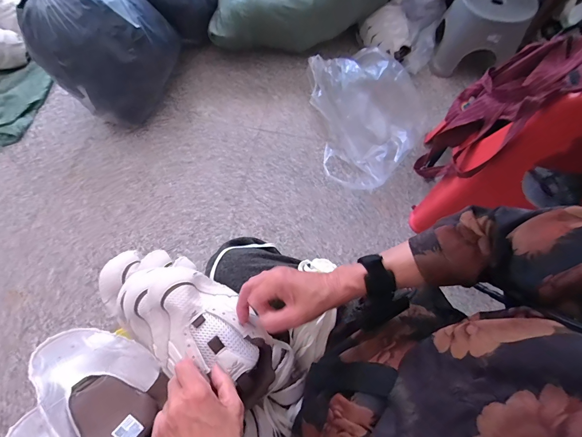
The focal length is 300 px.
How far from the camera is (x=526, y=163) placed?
685 millimetres

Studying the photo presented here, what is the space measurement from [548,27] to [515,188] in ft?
4.130

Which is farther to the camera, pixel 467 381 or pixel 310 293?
pixel 310 293

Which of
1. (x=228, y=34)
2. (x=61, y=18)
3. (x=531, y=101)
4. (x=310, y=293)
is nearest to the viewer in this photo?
(x=310, y=293)

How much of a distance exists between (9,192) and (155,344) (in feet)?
3.236

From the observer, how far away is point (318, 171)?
1.071m

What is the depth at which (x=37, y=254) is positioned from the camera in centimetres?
93.5

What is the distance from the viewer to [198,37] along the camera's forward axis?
3.958ft

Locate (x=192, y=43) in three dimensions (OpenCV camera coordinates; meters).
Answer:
(-0.399, -0.708, 1.226)

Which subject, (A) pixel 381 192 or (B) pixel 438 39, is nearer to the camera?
(A) pixel 381 192

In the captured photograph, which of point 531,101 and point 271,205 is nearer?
point 531,101

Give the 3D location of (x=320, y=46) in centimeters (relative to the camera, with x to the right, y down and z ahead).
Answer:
(12.7, -73.8, 130.2)

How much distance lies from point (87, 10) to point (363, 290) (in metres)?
1.053

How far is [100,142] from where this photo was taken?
1.096 m

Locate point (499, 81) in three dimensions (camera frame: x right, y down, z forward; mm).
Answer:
(539, -354, 783)

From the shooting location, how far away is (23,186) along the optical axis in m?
1.024

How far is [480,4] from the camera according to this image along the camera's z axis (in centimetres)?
126.0

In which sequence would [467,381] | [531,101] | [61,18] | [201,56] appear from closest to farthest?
1. [467,381]
2. [531,101]
3. [61,18]
4. [201,56]

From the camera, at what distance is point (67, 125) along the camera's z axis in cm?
110.9

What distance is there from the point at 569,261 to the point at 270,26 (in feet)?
4.188

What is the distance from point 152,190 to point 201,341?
2.526ft

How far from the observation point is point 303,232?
980mm

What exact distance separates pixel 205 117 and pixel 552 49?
1.049 m
